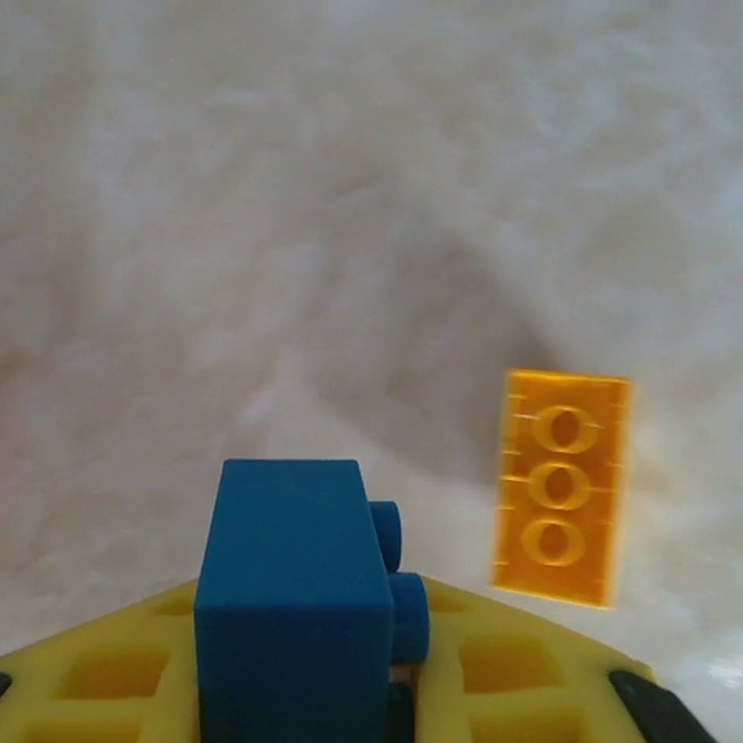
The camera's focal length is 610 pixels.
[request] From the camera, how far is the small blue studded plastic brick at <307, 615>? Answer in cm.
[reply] approx. 5.9 centimeters
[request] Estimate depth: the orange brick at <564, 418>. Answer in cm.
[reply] approx. 17.2 centimeters
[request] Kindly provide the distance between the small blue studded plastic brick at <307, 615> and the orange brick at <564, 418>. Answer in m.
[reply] approx. 0.137 meters
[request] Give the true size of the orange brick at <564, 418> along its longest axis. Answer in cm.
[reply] approx. 6.3 centimeters
